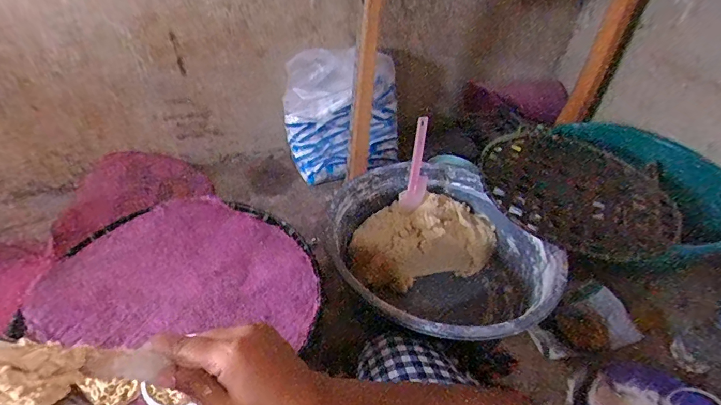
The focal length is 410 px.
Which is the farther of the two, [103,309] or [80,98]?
[80,98]

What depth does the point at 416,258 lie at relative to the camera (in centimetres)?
82.3

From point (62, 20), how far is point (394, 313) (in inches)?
32.67

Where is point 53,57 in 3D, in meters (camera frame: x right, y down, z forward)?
(-0.616, -0.292, 0.816)

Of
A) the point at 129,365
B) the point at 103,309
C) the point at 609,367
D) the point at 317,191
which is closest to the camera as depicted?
the point at 129,365

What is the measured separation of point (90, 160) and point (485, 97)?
3.309ft

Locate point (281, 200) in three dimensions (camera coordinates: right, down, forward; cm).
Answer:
(-20.4, -0.6, 104.5)

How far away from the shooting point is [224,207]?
2.127 feet

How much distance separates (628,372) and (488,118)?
70.0cm

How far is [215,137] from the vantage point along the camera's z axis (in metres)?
1.047

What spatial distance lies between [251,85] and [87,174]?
1.450ft

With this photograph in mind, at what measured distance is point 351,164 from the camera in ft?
3.197

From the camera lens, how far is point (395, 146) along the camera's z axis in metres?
1.066

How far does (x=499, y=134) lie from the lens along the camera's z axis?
1158 millimetres

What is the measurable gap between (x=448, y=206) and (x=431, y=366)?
1.303ft

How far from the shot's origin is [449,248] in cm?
83.4

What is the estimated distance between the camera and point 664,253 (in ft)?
2.549

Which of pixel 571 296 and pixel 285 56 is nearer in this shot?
pixel 571 296

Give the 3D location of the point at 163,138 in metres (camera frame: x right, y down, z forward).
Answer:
(-0.485, -0.157, 0.999)

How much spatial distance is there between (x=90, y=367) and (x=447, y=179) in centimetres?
73.3

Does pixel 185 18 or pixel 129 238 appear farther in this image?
pixel 185 18

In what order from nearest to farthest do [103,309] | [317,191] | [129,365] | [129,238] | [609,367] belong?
1. [129,365]
2. [103,309]
3. [129,238]
4. [609,367]
5. [317,191]

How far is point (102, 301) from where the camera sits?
51.3 cm
